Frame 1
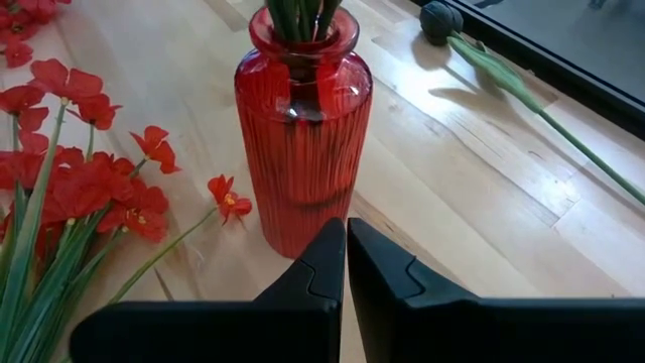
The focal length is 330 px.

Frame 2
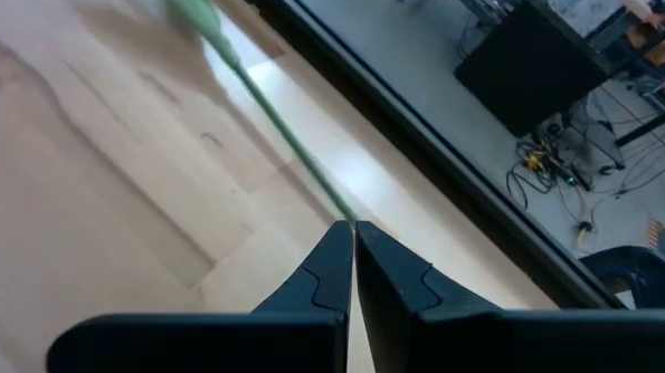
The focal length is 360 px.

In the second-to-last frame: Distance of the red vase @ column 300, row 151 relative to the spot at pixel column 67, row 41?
~0.325 m
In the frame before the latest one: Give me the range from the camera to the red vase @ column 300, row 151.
~0.119 m
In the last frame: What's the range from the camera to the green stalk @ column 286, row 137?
~0.171 m
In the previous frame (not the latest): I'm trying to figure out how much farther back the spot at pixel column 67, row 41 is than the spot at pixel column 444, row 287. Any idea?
~0.246 m
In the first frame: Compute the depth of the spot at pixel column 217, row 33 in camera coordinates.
~0.327 m
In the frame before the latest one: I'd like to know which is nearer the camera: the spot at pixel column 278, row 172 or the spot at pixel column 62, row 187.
the spot at pixel column 278, row 172
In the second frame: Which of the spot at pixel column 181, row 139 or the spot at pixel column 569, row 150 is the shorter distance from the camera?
the spot at pixel column 181, row 139
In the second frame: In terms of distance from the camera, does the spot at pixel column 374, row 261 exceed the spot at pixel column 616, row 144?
nope
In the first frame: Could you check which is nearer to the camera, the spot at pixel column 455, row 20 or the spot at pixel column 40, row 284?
the spot at pixel column 40, row 284
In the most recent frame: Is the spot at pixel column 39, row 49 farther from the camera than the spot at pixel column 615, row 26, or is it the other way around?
the spot at pixel column 615, row 26
